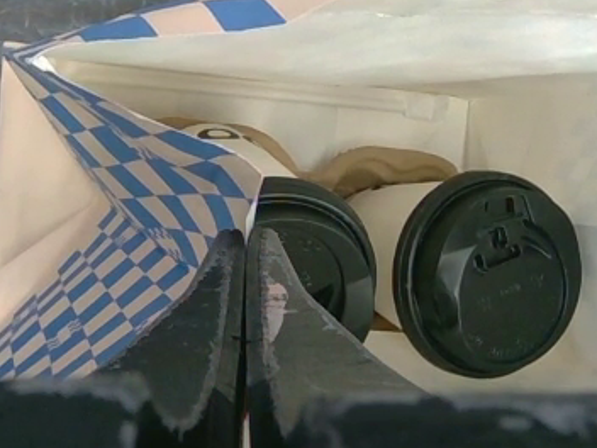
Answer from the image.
Prompt: How much further from the lens than the point at [297, 397] is the point at [329, 146] (m)? Use a full sentence.
Response: The depth offset of the point at [329, 146] relative to the point at [297, 397] is 0.353 meters.

Prompt: distance camera the point at [312, 238]
In m, please. Use a full sentence.
Response: Measured from the camera, the point at [312, 238] is 0.273 meters away.

Prompt: What is the distance between the camera and the point at [234, 268] (m)? Use a full sentence.
Response: Along the camera's viewing axis, the point at [234, 268] is 0.122 meters out.

Prompt: Can you measure the point at [16, 438] to the point at [234, 268] (m)? Use a full sentence.
Response: The straight-line distance between the point at [16, 438] and the point at [234, 268] is 0.090 meters.

Prompt: Say whether the point at [502, 323] sits closer to the lens than the point at [16, 438] does.
Response: no

Prompt: Estimate the camera's range to the point at [297, 140]. In m, please. Use a full sentence.
Response: As far as I can tell, the point at [297, 140] is 0.419 meters from the camera.

